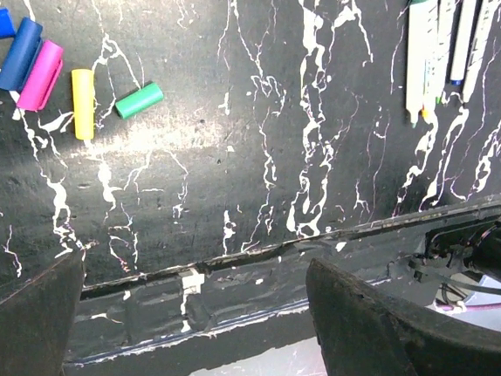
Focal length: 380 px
Please tell me whether the pink cap or the white pen at pixel [459, 35] is farther from the camera.
white pen
What is the true 3D distance from the pink cap at pixel [48, 63] to the white pen at pixel [459, 35] in inches? No need to be exact. Digits only.
13
